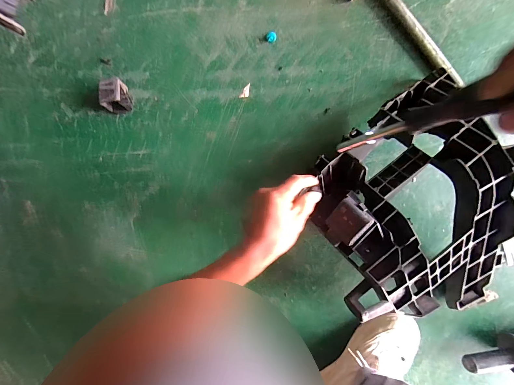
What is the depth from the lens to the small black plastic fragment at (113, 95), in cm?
46.8
